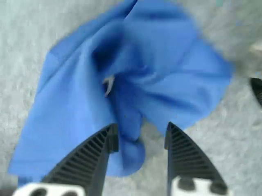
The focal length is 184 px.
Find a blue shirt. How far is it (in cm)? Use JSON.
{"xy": [163, 61], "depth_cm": 20.8}
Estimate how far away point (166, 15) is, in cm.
20.2
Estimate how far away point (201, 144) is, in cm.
22.2
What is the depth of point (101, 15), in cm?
20.9
